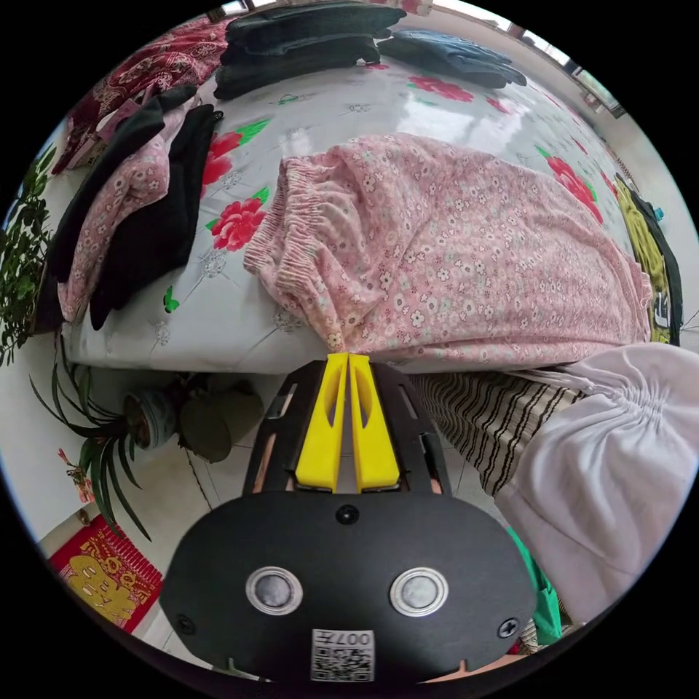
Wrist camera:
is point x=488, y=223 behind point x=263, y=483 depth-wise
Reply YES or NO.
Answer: YES
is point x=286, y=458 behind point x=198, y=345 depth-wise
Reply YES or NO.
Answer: NO
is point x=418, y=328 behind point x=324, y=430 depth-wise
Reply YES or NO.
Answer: YES
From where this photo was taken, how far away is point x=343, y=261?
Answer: about 15.9 cm
